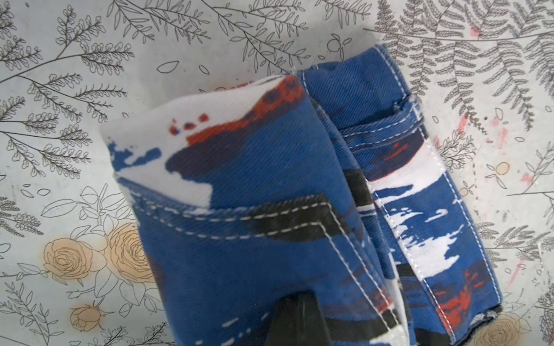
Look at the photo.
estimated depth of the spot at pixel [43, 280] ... 7in
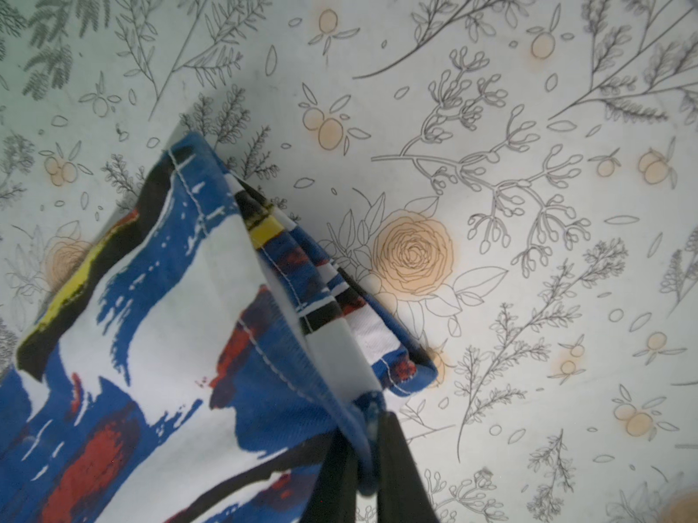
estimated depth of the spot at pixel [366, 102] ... 5in
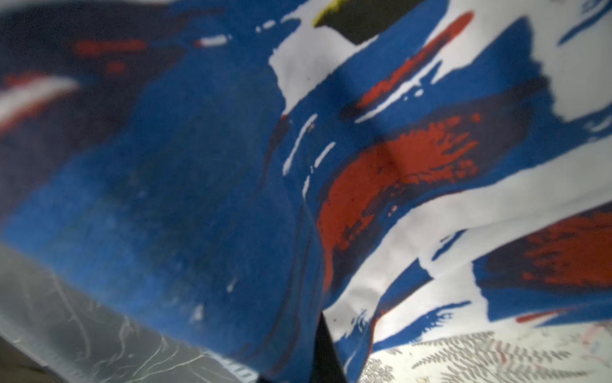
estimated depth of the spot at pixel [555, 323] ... 6in
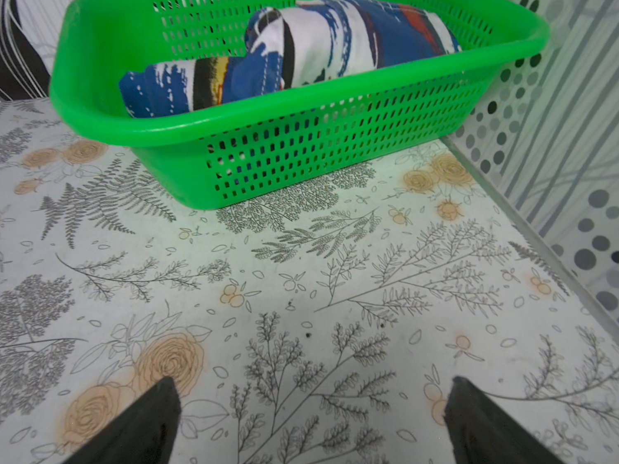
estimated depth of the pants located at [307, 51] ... 7in
